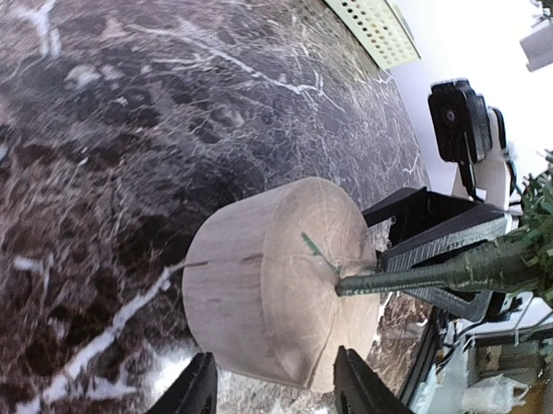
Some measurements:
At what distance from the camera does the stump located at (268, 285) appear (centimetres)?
Approx. 9.2 cm.
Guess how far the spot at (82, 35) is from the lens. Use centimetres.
Approx. 10.5 cm.
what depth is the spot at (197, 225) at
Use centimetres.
Approx. 13.7 cm.
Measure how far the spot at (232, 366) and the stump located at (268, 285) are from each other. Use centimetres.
Approx. 4.5 cm.
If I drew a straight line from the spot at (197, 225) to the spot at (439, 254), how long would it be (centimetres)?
Approx. 12.5 cm.
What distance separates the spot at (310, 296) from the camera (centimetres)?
Approx. 10.6 cm.
